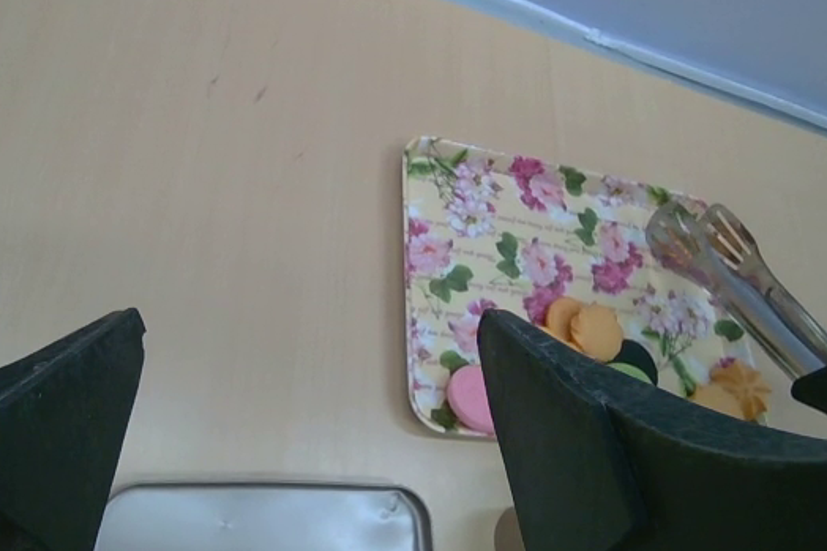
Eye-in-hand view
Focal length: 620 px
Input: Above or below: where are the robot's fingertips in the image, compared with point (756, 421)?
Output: Above
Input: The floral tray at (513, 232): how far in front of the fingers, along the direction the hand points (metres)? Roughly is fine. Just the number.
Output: 0.22
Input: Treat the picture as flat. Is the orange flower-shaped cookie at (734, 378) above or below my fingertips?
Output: Below
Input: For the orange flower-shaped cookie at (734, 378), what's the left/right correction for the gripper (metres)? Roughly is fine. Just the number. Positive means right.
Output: 0.31
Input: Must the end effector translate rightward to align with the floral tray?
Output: Yes
